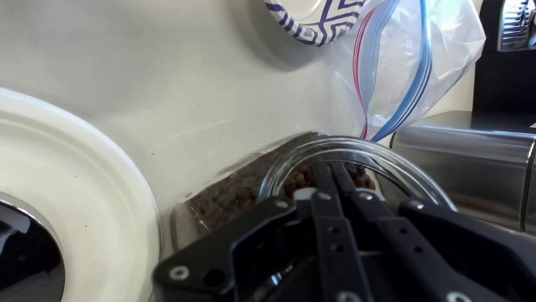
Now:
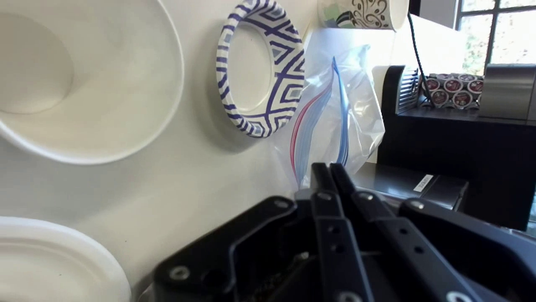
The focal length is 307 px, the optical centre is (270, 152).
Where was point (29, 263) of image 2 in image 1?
[39, 155]
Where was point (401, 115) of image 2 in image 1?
[505, 52]
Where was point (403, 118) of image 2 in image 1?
[507, 56]
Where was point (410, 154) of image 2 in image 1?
[519, 100]
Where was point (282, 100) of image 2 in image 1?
[341, 6]
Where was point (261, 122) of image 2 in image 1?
[314, 29]
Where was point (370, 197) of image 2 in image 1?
on the gripper
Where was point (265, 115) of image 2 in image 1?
[320, 23]
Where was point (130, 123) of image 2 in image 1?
out of view
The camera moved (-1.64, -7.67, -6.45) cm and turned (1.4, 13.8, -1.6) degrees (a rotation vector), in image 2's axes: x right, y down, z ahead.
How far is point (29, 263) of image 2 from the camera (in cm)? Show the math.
In image 1: (39, 155)
Lens distortion: small
Without the rotation = (39, 155) rotated by (-1.4, -13.8, 1.6) degrees = (-106, 155)
Shift in x = -106 - 29 = -135 px
Pixels from centre = -106 - 270 = -376 px
Depth = (focal length · move right - pixels from centre · move ahead) / shift = (307 · (-1.64) - (-376) · (-6.45)) / (-135) = (-503.48 - 2425.2) / (-135) = -2928.68 / (-135) = 21.7 cm
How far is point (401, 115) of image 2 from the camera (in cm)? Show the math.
In image 1: (505, 52)
Lens distortion: small
Without the rotation = (505, 52) rotated by (-1.4, -13.8, 1.6) degrees = (405, 78)
Shift in y = 78 - 115 = -37 px
Pixels from centre = 78 - 152 = -74 px
Depth = (focal length · move down - pixels from centre · move ahead) / shift = (307 · (-7.67) - (-74) · (-6.45)) / (-37) = (-2354.69 - 477.3) / (-37) = -2831.99 / (-37) = 76.5 cm
